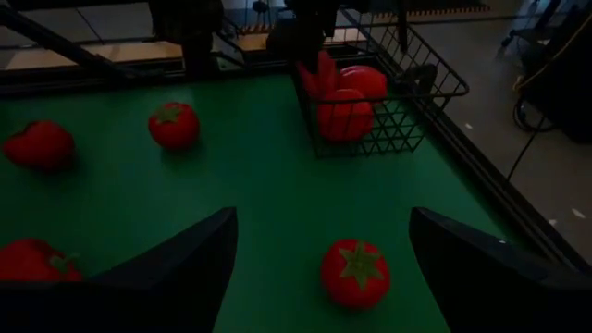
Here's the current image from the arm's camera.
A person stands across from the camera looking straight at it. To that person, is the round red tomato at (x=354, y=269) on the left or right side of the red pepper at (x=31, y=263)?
left
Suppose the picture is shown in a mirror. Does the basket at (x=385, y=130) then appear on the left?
yes
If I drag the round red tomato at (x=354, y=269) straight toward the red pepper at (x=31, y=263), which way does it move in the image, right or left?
left
